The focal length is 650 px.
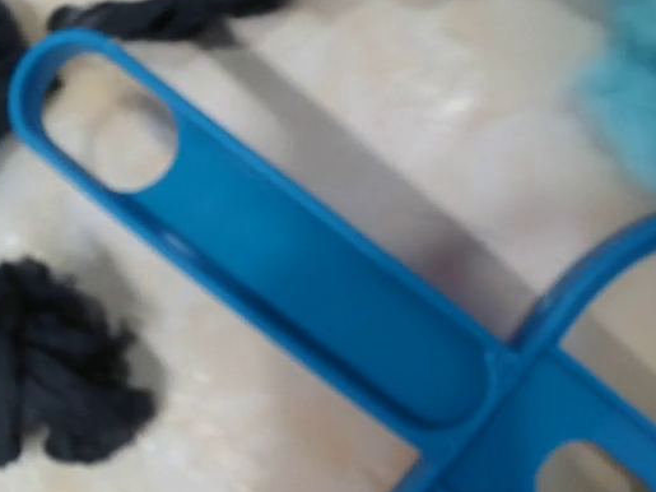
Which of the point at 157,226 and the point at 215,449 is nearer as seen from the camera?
the point at 157,226

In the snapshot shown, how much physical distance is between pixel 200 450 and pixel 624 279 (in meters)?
0.07

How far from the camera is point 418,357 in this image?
0.272 feet

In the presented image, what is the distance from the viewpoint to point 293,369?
10.2cm

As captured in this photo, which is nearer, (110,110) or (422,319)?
(422,319)

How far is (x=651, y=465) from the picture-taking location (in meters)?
0.09

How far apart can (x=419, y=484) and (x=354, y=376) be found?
1.7cm

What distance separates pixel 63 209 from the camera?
106 millimetres

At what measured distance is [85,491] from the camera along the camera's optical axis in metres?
0.11

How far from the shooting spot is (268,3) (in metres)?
0.10

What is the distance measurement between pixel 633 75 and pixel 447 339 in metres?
0.05

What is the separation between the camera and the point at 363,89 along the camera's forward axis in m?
0.10

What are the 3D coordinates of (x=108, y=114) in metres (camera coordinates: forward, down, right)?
(0.105, -0.022, -0.037)

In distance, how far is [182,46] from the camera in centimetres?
10.3

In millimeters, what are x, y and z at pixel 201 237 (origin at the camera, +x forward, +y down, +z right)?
(84, -1, -16)

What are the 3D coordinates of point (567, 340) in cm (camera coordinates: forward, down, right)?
(9.6, 1.5, 3.7)

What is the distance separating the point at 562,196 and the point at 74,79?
0.270ft

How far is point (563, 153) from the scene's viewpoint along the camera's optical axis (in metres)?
0.10

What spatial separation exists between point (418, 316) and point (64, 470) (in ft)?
0.23
